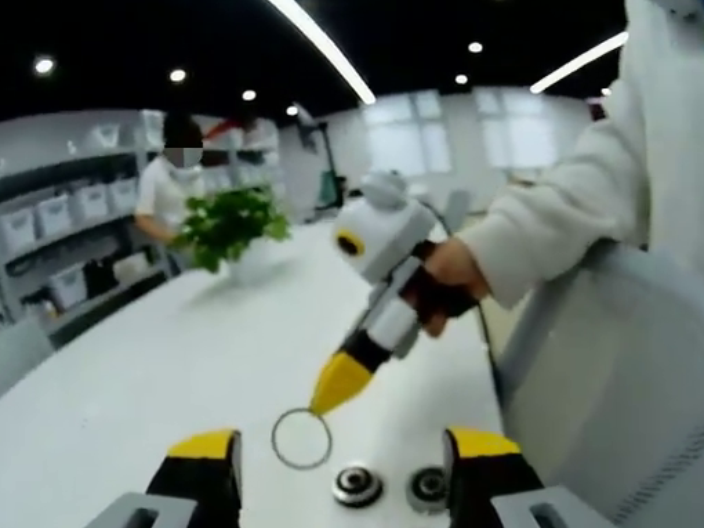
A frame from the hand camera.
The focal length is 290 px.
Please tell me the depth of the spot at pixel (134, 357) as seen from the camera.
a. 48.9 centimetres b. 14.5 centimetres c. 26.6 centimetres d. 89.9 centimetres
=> a. 48.9 centimetres
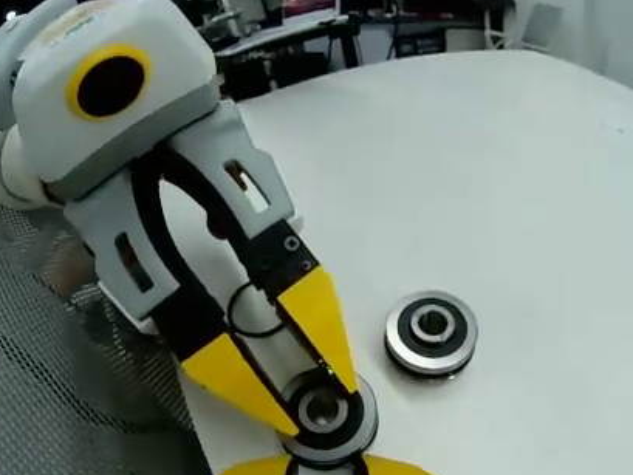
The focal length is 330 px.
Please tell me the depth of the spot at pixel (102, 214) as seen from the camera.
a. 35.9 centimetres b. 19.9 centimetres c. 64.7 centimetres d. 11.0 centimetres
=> d. 11.0 centimetres
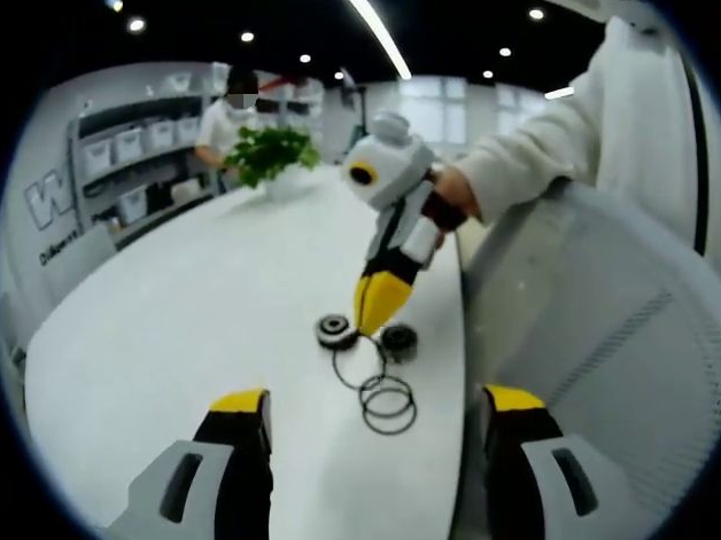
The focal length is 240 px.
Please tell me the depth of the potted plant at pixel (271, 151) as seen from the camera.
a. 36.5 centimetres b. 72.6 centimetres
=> b. 72.6 centimetres
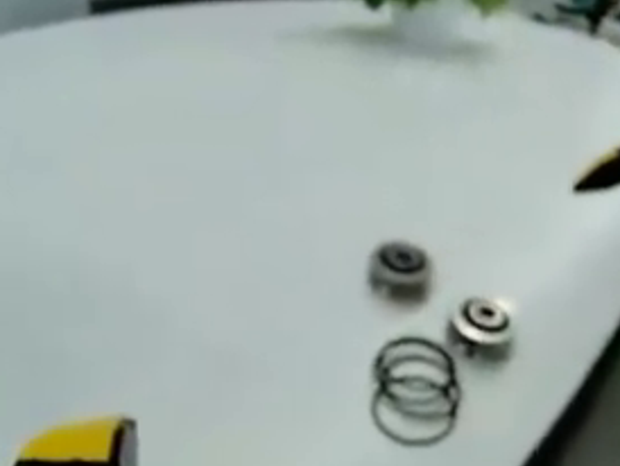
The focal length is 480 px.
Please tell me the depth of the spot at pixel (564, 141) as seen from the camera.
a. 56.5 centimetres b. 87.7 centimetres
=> a. 56.5 centimetres
